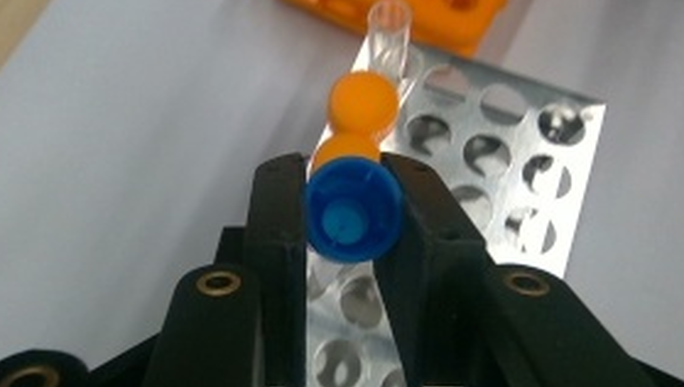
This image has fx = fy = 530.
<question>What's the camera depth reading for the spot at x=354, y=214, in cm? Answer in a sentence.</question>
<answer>The distance from the camera to the spot at x=354, y=214 comes out to 9.5 cm.</answer>
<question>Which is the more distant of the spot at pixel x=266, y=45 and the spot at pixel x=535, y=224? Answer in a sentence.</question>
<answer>Between the spot at pixel x=535, y=224 and the spot at pixel x=266, y=45, the one that lies farther from the camera is the spot at pixel x=266, y=45.</answer>
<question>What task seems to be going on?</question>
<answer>The gripper seems to be placing a tube into a rack or taking it out.</answer>
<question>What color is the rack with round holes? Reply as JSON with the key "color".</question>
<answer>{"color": "silver"}</answer>
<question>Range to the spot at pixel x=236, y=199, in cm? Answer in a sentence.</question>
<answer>Seen from the camera, the spot at pixel x=236, y=199 lies at a depth of 27.6 cm.</answer>
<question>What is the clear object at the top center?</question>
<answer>An open, transparent tube</answer>
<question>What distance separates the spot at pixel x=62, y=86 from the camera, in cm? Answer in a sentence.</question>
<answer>From where the picture was taken, the spot at pixel x=62, y=86 is about 29.0 cm away.</answer>
